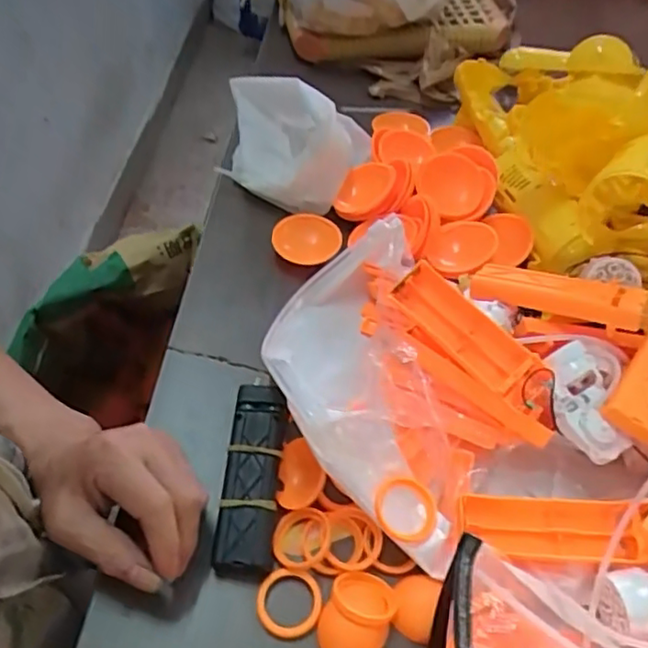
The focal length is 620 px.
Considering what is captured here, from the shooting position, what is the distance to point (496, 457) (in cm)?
38.8

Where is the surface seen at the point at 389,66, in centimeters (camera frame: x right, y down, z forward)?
(6.9, -27.3, 65.7)

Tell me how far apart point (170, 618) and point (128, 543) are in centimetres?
5.6

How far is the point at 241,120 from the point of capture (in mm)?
550

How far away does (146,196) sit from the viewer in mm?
1603

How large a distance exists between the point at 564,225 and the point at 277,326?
0.232 meters

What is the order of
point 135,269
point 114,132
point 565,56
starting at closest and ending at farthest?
point 565,56, point 135,269, point 114,132

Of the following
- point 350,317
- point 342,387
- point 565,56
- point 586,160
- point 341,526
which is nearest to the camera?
point 341,526

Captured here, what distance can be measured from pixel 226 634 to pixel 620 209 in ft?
1.431

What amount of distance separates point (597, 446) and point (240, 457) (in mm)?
208

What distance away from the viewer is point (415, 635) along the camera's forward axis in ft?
1.089

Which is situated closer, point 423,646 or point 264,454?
point 423,646

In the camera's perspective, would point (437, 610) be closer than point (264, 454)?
Yes

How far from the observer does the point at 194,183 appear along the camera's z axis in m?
1.649

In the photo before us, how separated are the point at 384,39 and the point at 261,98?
0.658 feet

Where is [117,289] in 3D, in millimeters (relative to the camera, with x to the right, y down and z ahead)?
(-224, -37, 673)

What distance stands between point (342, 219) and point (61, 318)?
0.341 m

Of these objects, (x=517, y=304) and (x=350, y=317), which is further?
(x=350, y=317)

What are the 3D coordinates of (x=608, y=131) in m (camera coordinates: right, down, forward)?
(0.217, -0.147, 0.474)

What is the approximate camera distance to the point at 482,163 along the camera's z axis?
53.2cm

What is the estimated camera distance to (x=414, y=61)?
2.212ft

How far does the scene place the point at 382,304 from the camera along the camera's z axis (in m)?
0.455

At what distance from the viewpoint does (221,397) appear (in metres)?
0.414
